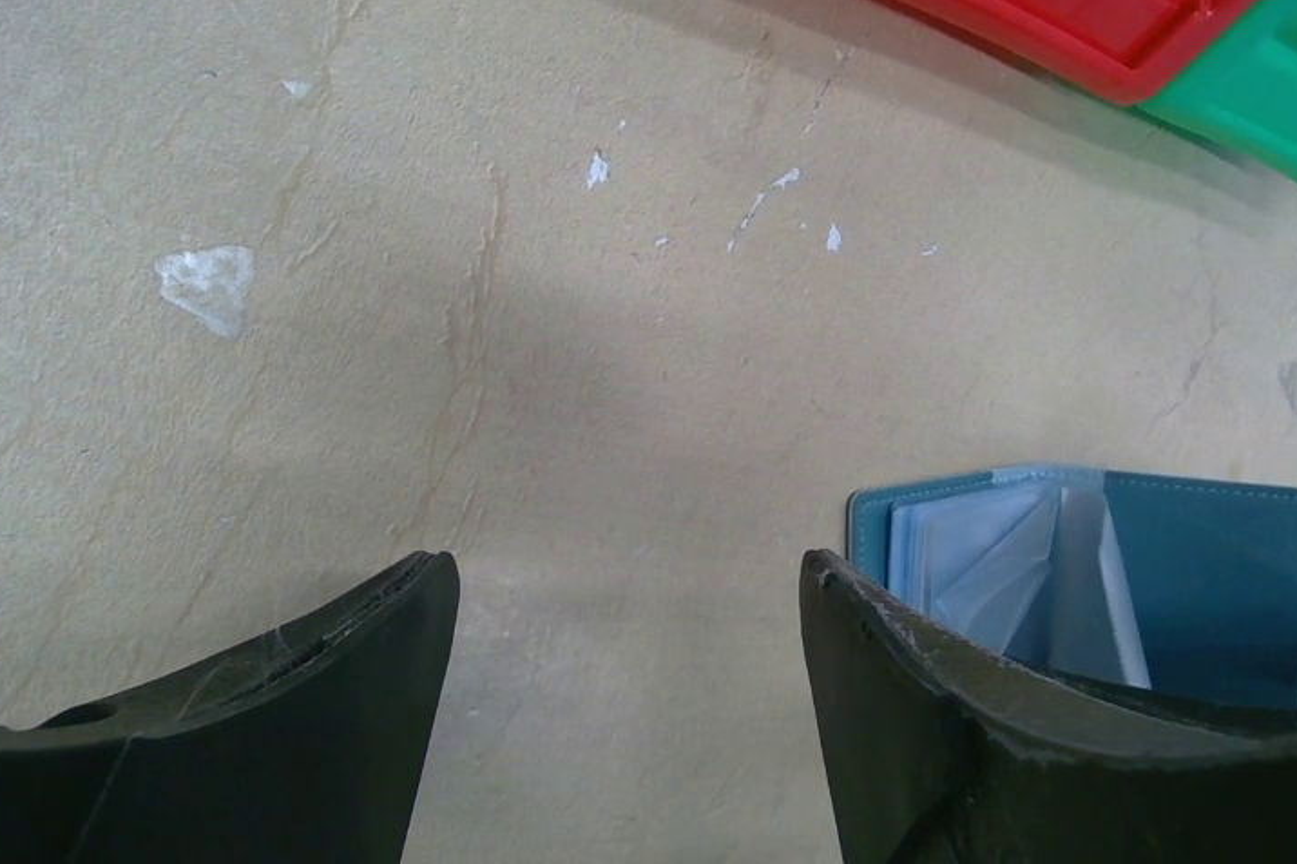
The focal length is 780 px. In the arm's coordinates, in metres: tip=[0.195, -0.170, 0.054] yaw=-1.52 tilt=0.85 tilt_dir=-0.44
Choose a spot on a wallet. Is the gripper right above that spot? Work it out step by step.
Wallet: at (1142, 582)
Spot straight below the gripper: (546, 523)
Offset right in the picture ≈ 0.188 m
Offset up in the picture ≈ -0.032 m
Picture right, in the arm's axes = (cos(yaw), sin(yaw)) = (cos(-1.52), sin(-1.52)) = (0.051, -0.999)
Picture up, in the arm's axes = (-sin(yaw), cos(yaw)) = (0.999, 0.051)
Move = offset right × picture right + offset up × picture up = 0.188 × (0.051, -0.999) + (-0.032) × (0.999, 0.051) = (-0.022, -0.189) m
Target = tip + move = (0.195, -0.170) + (-0.022, -0.189) = (0.173, -0.359) m
Distance to move = √((-0.022)² + (-0.189)²) = 0.190 m
Lined up (within 0.02 m)? 0.190 ≥ 0.02, so no
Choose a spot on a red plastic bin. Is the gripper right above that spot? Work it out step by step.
Red plastic bin: at (1114, 40)
Spot straight below the gripper: (546, 523)
Offset right in the picture ≈ 0.144 m
Offset up in the picture ≈ 0.124 m
Picture right, in the arm's axes = (cos(yaw), sin(yaw)) = (cos(-1.52), sin(-1.52)) = (0.051, -0.999)
Picture up, in the arm's axes = (-sin(yaw), cos(yaw)) = (0.999, 0.051)
Move = offset right × picture right + offset up × picture up = 0.144 × (0.051, -0.999) + 0.124 × (0.999, 0.051) = (0.131, -0.138) m
Target = tip + move = (0.195, -0.170) + (0.131, -0.138) = (0.326, -0.308) m
Distance to move = √(0.131² + (-0.138)²) = 0.190 m
Lined up (within 0.02 m)? 0.190 ≥ 0.02, so no
